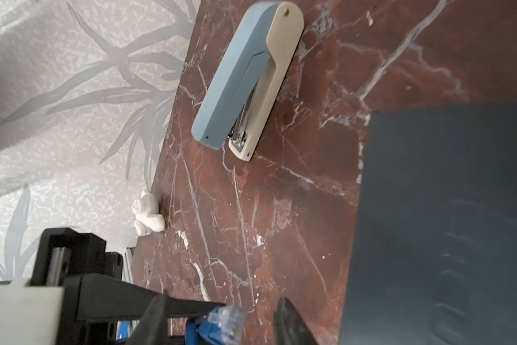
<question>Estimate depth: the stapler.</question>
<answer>274 millimetres</answer>
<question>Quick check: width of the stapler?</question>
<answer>64 millimetres</answer>
